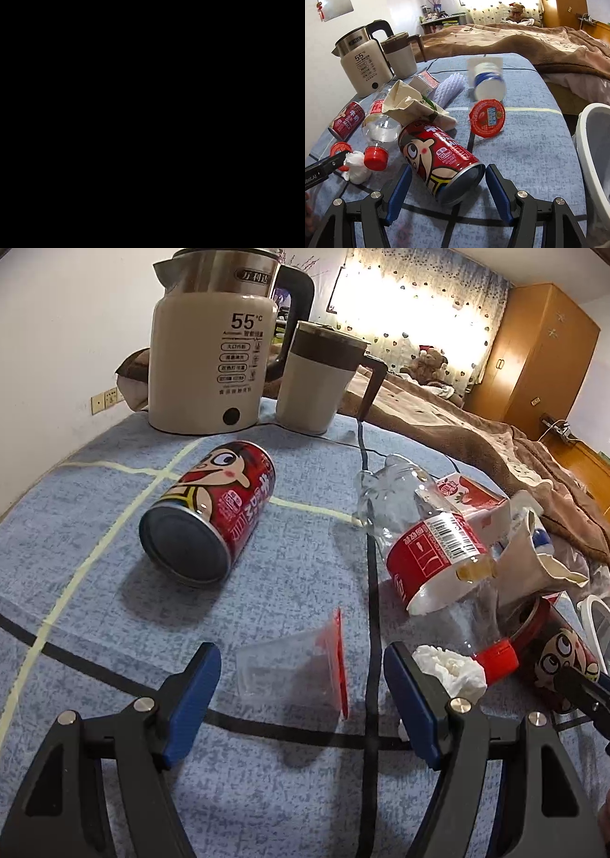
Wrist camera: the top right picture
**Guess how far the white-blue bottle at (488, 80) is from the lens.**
18.4 cm.

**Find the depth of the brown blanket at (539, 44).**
45.2 cm.

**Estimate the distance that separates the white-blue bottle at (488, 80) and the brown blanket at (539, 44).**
49.6 cm.

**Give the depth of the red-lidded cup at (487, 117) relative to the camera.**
16.0 cm.

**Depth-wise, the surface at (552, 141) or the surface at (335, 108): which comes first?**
The surface at (552, 141).

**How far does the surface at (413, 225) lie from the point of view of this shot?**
10.4 cm.

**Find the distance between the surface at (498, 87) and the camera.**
19.1 cm.

